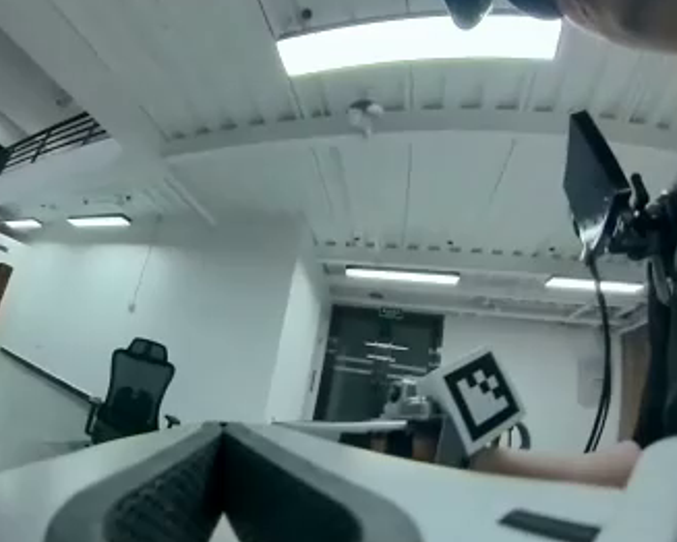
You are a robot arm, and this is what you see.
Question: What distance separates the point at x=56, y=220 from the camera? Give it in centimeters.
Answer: 387.1

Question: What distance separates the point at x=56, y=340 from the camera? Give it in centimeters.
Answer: 305.9

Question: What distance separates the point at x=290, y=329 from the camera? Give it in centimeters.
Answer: 312.9

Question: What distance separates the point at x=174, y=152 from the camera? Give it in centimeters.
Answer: 218.7

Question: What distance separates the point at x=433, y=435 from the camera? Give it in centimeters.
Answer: 23.0

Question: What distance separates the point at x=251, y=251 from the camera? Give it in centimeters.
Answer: 323.0

